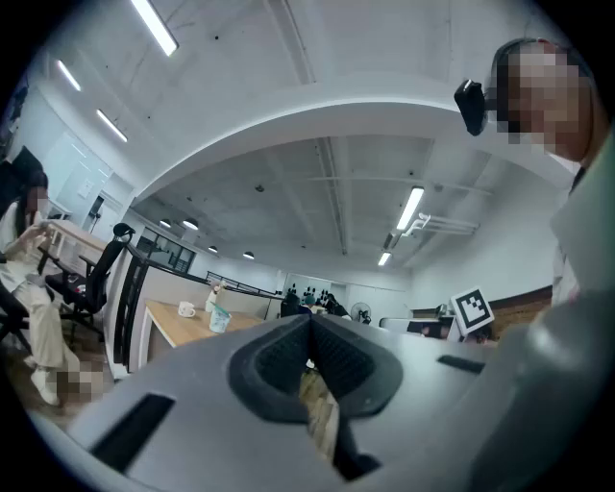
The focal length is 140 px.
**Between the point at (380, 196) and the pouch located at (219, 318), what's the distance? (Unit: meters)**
3.368 meters

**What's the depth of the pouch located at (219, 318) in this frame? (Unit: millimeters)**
785 millimeters

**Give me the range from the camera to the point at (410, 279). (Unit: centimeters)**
505.2 centimeters

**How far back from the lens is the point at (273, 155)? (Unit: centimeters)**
264.8 centimeters

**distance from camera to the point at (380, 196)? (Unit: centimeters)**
288.8 centimeters

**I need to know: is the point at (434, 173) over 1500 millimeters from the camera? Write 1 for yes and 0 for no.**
1

